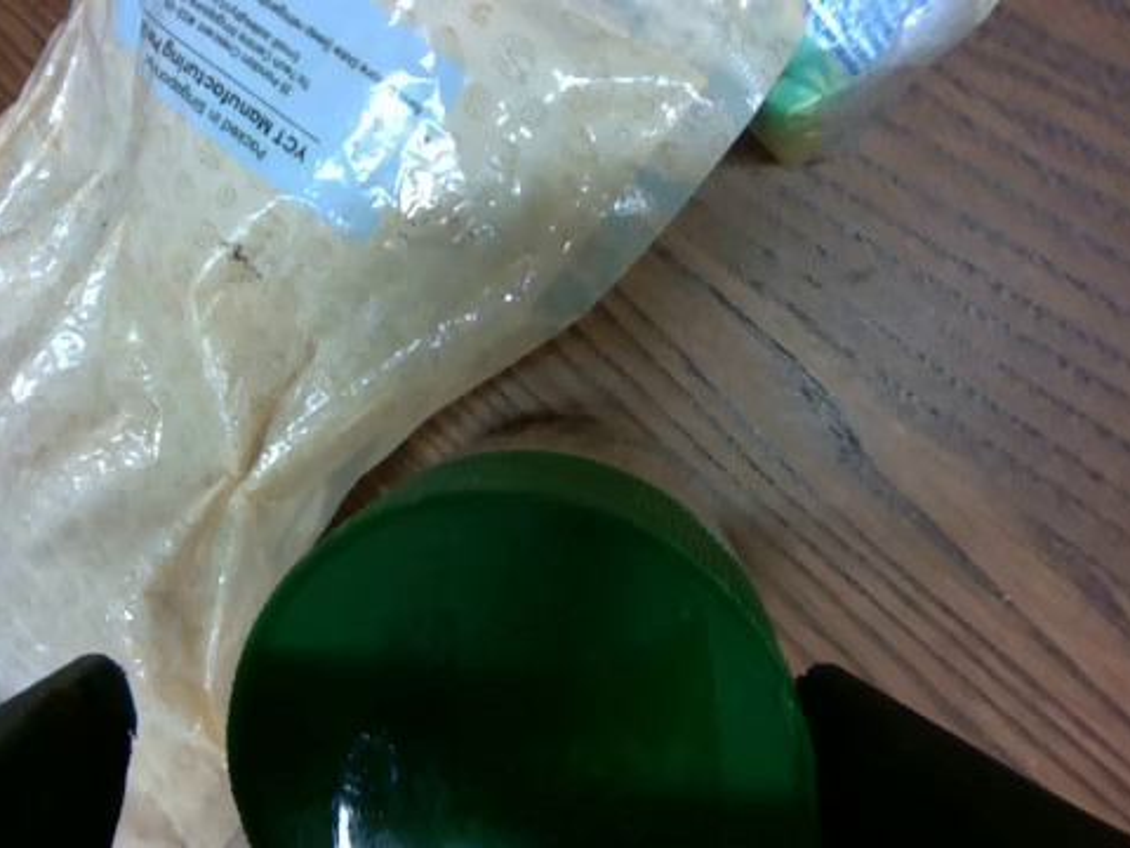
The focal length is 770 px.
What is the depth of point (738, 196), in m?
0.15
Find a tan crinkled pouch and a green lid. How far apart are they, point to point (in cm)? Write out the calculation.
Tan crinkled pouch: pixel (297, 201), depth ≈ 12.8 cm
Green lid: pixel (512, 686), depth ≈ 8.1 cm
Offset in the image plane ≈ 7.3 cm
Depth offset = 12.8 - 8.1 = 4.7 cm
Straight-line distance = √(offset in the image plane² + depth offset²) = √(7.3² + 4.7²) = 8.7 cm
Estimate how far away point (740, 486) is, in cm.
15.7
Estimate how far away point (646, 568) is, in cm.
7.8
